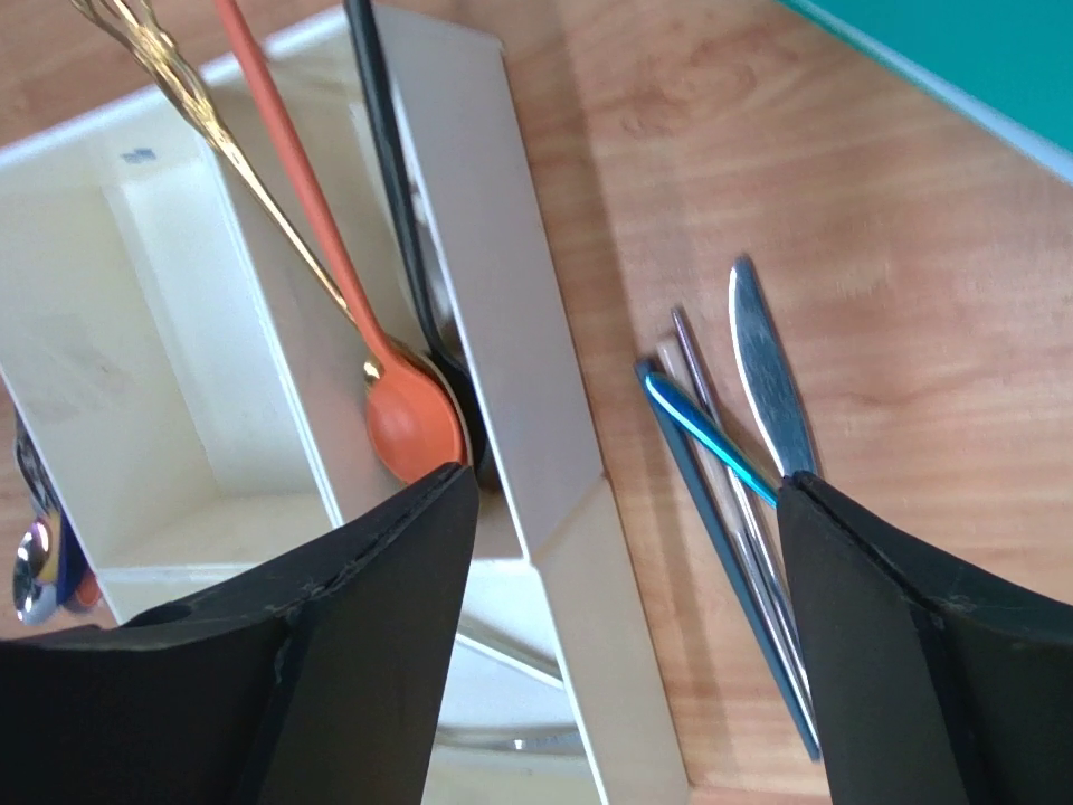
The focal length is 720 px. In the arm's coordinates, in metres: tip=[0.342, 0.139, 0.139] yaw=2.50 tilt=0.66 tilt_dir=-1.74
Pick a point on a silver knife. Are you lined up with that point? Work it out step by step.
Silver knife: pixel (766, 378)
Spot straight below the gripper: (739, 351)
Gap right in the picture ~ 0.009 m
Gap up in the picture ~ -0.009 m
Picture right, in the arm's axes = (cos(yaw), sin(yaw)) = (cos(2.50), sin(2.50)) = (-0.801, 0.598)
Picture up, in the arm's axes = (-sin(yaw), cos(yaw)) = (-0.598, -0.801)
Move = gap right * picture right + gap up * picture up = 0.009 * (-0.801, 0.598) + (-0.009) * (-0.598, -0.801) = (-0.002, 0.013) m
Target = tip + move = (0.342, 0.139) + (-0.002, 0.013) = (0.340, 0.152) m
Distance to move = sqrt((-0.002)**2 + 0.013**2) = 0.013 m
Lined up (within 0.02 m)? 0.013 < 0.02, so yes
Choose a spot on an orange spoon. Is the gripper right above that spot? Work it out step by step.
Orange spoon: pixel (414, 420)
Spot straight below the gripper: (739, 351)
Gap right in the picture ~ -0.104 m
Gap up in the picture ~ -0.021 m
Picture right, in the arm's axes = (cos(yaw), sin(yaw)) = (cos(2.50), sin(2.50)) = (-0.801, 0.598)
Picture up, in the arm's axes = (-sin(yaw), cos(yaw)) = (-0.598, -0.801)
Move = gap right * picture right + gap up * picture up = -0.104 * (-0.801, 0.598) + (-0.021) * (-0.598, -0.801) = (0.096, -0.045) m
Target = tip + move = (0.342, 0.139) + (0.096, -0.045) = (0.438, 0.094) m
Distance to move = sqrt(0.096**2 + (-0.045)**2) = 0.106 m
Lined up (within 0.02 m)? 0.106 >= 0.02, so no
